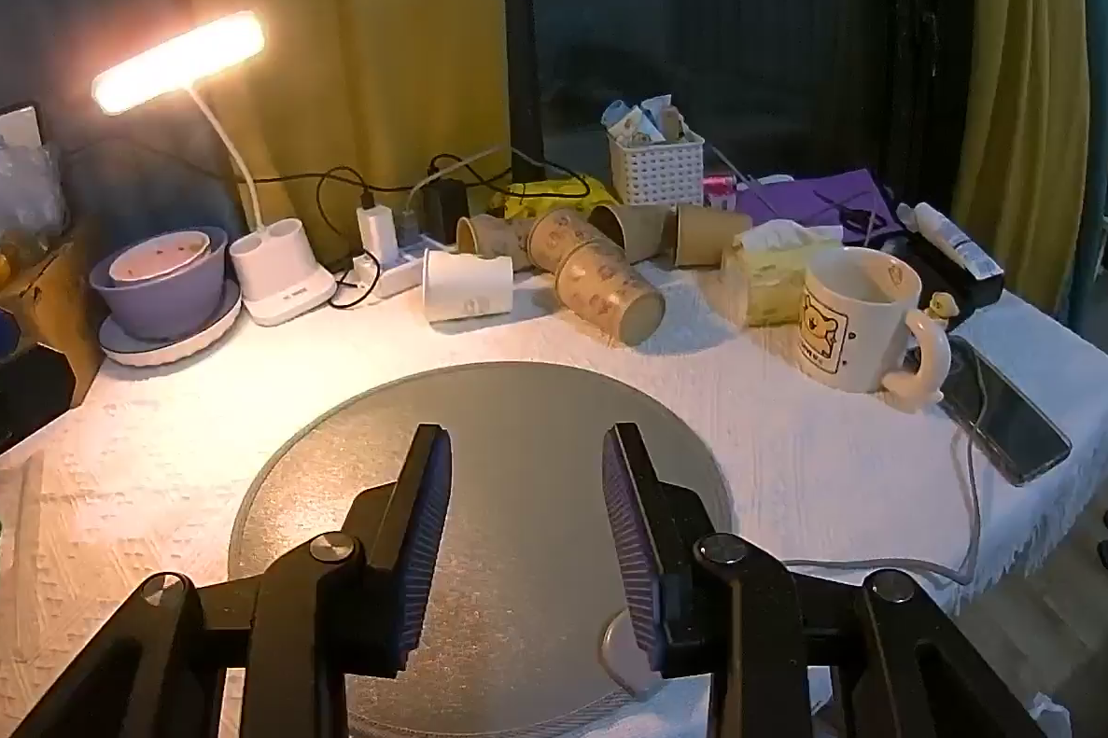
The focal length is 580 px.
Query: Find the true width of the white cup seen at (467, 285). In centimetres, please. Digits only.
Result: 8.4
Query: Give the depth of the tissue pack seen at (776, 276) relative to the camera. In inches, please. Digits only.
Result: 18.6
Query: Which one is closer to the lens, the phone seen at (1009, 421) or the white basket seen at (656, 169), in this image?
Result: phone
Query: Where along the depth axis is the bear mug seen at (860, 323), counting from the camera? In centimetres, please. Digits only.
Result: 36.6
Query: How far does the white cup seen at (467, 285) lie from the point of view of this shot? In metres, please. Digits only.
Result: 0.524
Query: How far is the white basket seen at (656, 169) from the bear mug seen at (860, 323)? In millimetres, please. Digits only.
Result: 330
